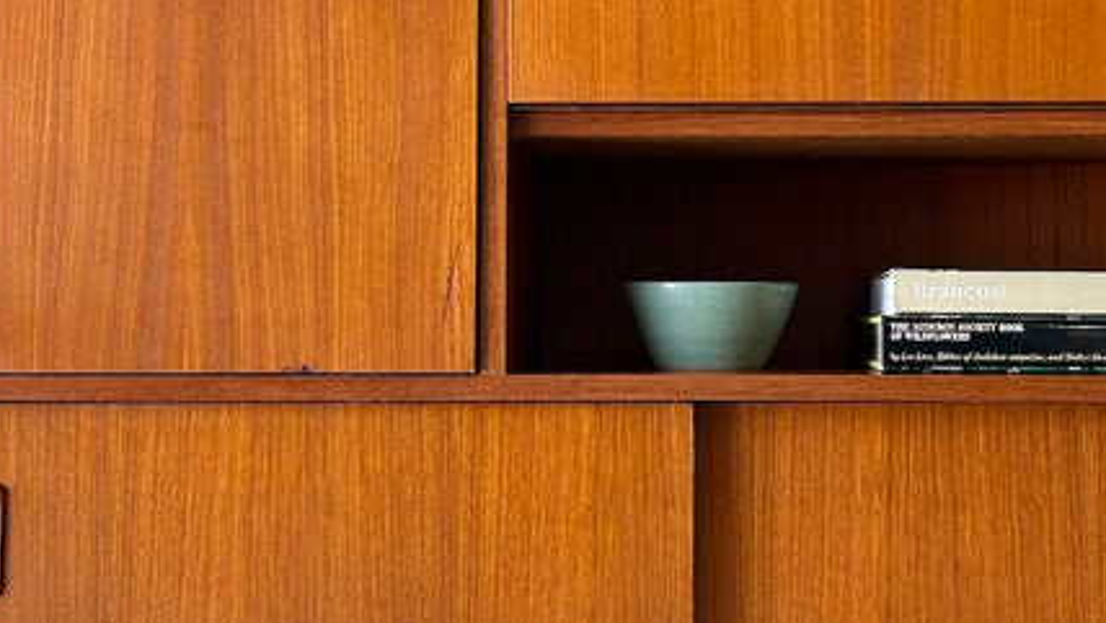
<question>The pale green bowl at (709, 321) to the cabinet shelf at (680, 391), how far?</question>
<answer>Approx. 0.07 m</answer>
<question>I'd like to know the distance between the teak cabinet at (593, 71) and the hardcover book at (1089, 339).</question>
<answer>Approx. 0.39 m</answer>
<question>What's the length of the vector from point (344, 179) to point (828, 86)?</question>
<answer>Approx. 0.33 m</answer>
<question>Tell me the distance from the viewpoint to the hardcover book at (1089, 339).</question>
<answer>Approx. 1.66 m</answer>
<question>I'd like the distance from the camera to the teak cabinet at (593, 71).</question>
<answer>Approx. 1.65 m</answer>
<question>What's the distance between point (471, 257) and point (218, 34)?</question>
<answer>Approx. 0.23 m</answer>
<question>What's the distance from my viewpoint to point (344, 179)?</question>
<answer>Approx. 1.65 m</answer>
